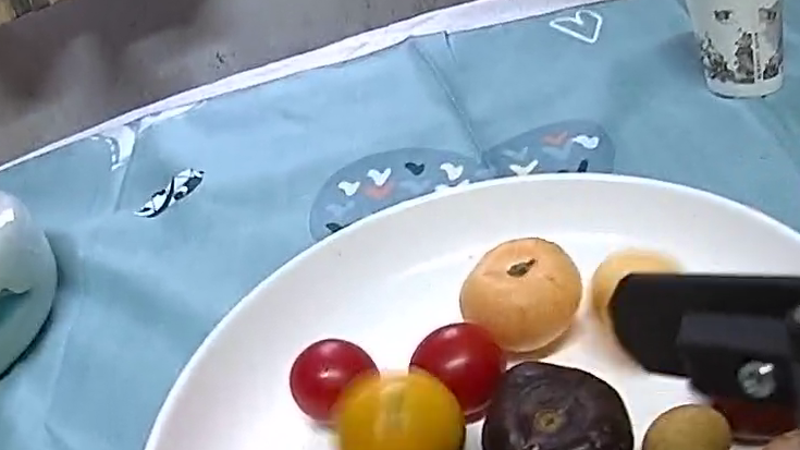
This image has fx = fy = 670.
Is the tan round fruit near (x=522, y=294) less broad than 0.019m?
A) No B) Yes
A
which way does the tan round fruit near (x=522, y=294) move in the image to get to the dark wrinkled fruit near (x=557, y=428), up or down?
A) up B) down
B
